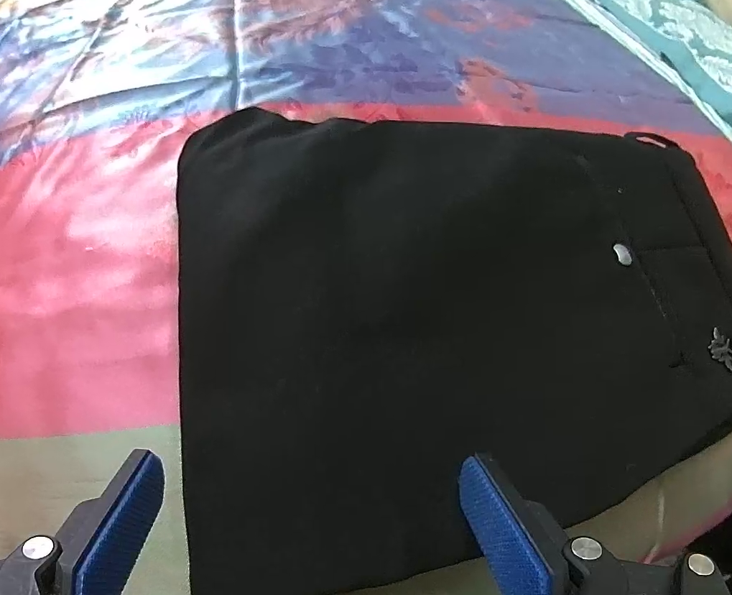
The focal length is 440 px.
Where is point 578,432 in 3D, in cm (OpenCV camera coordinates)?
(9.7, 5.7, 17.6)

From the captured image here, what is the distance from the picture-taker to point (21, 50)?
43.7 centimetres

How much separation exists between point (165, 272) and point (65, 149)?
18.9 cm

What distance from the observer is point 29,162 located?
282 mm

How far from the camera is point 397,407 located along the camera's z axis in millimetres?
173

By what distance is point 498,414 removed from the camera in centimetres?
17.6

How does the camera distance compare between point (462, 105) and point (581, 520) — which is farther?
point (462, 105)

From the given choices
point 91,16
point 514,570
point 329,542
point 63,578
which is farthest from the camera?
point 91,16

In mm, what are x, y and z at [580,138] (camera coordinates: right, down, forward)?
(142, -105, 253)

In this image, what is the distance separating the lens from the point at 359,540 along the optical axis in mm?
146

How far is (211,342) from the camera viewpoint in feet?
0.59

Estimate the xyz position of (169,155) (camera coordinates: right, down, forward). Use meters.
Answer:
(-0.137, -0.105, 0.284)

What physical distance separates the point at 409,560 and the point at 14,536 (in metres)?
0.18

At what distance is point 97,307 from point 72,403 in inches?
2.23

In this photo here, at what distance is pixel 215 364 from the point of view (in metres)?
0.17

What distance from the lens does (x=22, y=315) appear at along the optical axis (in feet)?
0.66

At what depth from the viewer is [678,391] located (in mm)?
194

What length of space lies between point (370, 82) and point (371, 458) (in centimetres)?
32.6

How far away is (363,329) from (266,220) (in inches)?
2.76

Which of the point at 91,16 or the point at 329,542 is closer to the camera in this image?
the point at 329,542

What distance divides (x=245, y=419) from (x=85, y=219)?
18.7 centimetres

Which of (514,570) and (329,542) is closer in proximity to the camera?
(514,570)

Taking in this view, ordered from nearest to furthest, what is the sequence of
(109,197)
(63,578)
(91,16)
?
(63,578)
(109,197)
(91,16)
